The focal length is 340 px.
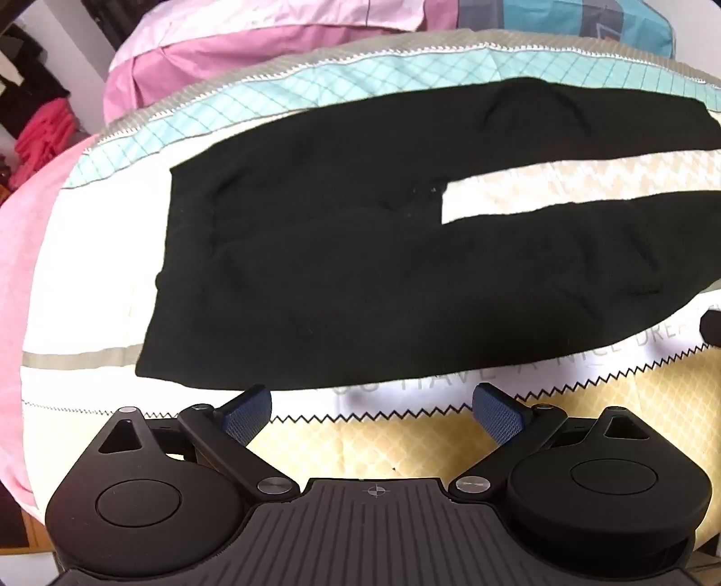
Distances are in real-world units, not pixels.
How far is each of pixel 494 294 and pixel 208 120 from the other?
15.66 inches

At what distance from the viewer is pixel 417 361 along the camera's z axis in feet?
0.755

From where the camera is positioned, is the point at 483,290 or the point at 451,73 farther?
the point at 451,73

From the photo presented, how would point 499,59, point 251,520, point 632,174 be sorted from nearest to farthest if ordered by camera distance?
1. point 251,520
2. point 632,174
3. point 499,59

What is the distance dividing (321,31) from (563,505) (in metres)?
0.939

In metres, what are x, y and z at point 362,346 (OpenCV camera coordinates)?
(-0.008, 0.029, 0.239)

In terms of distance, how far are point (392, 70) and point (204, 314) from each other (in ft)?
1.142

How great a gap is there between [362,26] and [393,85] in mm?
528

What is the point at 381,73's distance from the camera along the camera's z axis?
34.1 centimetres

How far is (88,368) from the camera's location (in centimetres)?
27.2

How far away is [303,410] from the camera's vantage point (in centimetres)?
23.1

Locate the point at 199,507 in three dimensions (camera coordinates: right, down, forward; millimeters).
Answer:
(-33, 39, 50)

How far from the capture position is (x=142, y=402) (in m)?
0.245

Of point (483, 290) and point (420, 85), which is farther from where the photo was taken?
point (420, 85)

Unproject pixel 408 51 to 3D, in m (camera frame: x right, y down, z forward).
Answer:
(0.046, -0.335, 0.349)

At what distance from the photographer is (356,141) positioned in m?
0.311

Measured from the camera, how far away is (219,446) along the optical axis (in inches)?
2.99

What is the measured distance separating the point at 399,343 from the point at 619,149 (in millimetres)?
323

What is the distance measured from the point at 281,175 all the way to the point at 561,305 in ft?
0.915

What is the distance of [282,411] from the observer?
0.763ft

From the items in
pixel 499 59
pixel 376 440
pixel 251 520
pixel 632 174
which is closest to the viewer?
pixel 251 520

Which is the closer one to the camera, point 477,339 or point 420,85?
point 477,339

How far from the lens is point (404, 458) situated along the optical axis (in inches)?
8.23
